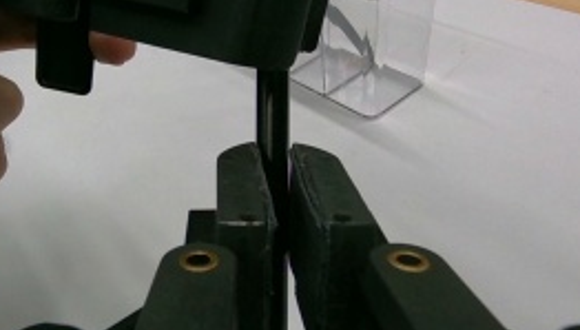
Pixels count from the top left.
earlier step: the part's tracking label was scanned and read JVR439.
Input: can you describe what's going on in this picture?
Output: two dark gripper jaws are closed around a thin black rod that runs up to a bulky black object. part of a person's hand shows on the left. there's also a clear plastic item in the background.
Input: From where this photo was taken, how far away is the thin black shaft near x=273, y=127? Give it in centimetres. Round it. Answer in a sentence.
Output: From where the picture was taken, the thin black shaft near x=273, y=127 is about 9 cm away.
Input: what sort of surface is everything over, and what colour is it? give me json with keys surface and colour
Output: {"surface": "smooth, plain surface", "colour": "white or light grey"}
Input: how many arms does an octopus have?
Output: an octopus has eight arms.
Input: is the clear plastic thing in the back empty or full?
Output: it looks empty.
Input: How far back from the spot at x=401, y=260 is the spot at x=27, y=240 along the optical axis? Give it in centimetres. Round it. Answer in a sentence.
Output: The spot at x=27, y=240 is farther from the camera than the spot at x=401, y=260 by 20 cm.
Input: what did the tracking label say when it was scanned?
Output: the tracking label read JVR439.
